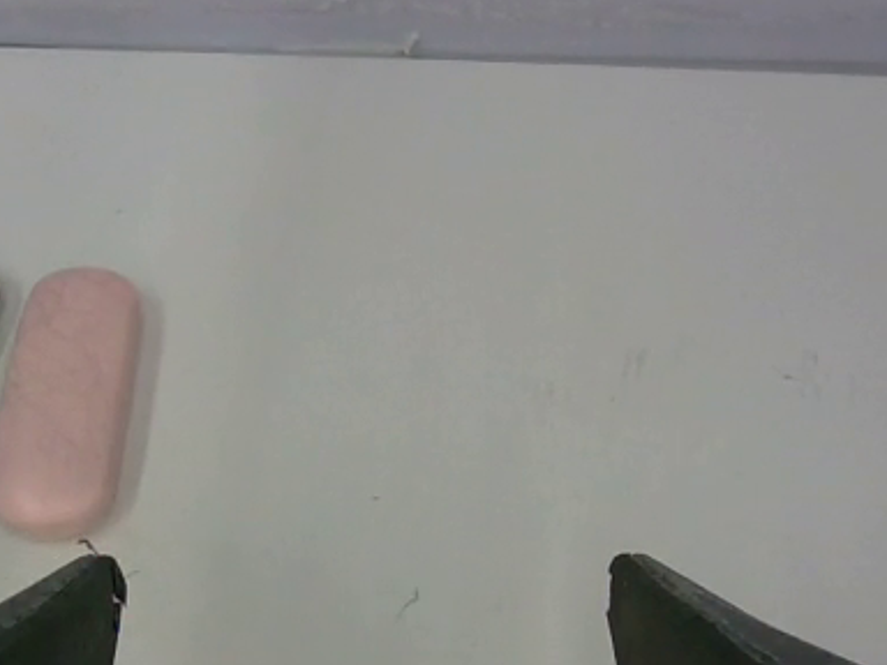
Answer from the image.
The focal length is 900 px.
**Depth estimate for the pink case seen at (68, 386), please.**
454 mm

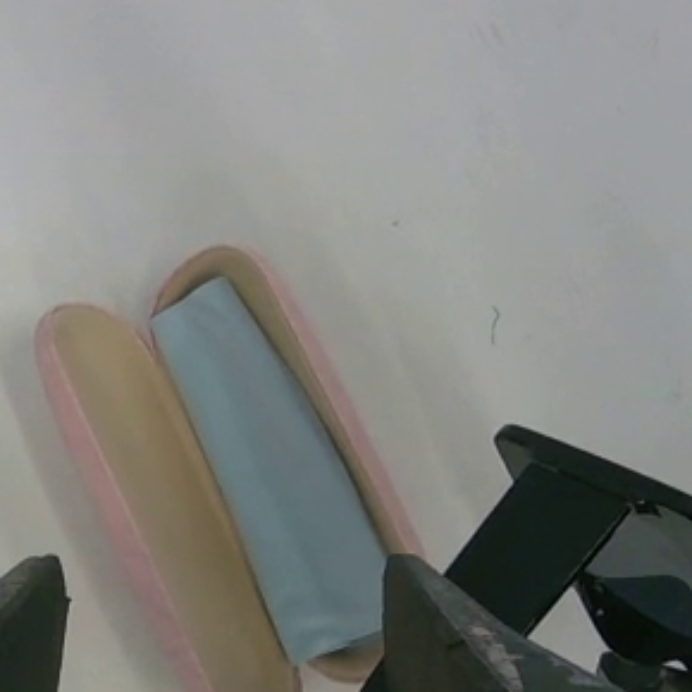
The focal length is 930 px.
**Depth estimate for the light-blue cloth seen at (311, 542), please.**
324 mm

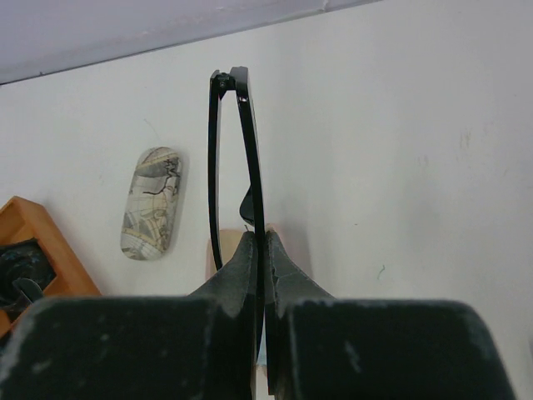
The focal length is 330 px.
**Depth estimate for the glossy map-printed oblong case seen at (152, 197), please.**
422 mm

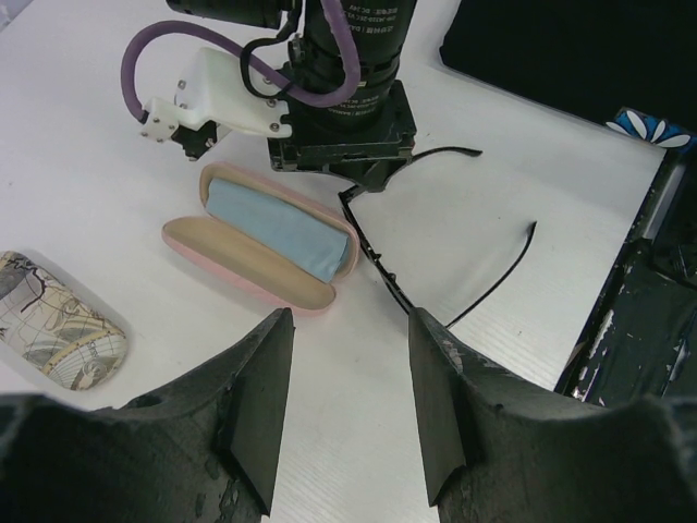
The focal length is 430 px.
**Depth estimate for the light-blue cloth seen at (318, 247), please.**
369 mm

